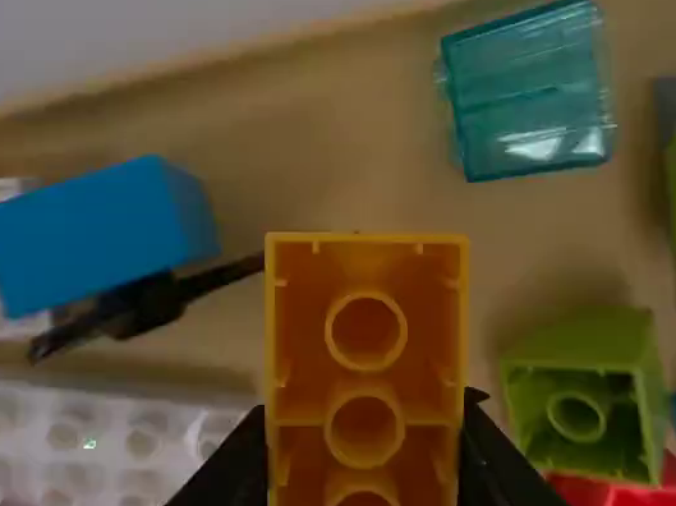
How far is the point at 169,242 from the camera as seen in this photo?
92mm

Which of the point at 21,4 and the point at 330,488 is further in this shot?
the point at 21,4

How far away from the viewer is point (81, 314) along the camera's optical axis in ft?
0.352

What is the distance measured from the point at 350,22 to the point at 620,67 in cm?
7.1

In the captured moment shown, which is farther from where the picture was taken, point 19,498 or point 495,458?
point 19,498

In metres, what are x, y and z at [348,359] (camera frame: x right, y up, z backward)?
(0.002, -0.017, -0.079)

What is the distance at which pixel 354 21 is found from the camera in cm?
10.9

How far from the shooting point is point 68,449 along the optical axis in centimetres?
11.3

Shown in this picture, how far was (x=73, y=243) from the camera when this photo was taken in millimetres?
92

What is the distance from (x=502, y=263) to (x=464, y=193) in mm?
22

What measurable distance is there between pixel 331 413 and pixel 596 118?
0.082 meters

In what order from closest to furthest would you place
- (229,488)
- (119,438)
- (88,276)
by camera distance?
(229,488) < (88,276) < (119,438)

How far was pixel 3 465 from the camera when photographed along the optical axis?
111mm

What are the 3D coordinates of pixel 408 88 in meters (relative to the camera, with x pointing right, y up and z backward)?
(0.017, 0.040, -0.119)

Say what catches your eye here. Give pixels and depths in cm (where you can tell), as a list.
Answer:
- blue brick (95, 233): 9.2 cm
- clear teal brick (527, 91)
- yellow-orange brick (366, 372): 8.6 cm
- green brick (588, 396): 11.2 cm

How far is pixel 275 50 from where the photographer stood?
11.2 cm

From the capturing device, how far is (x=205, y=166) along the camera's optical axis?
11.8 cm
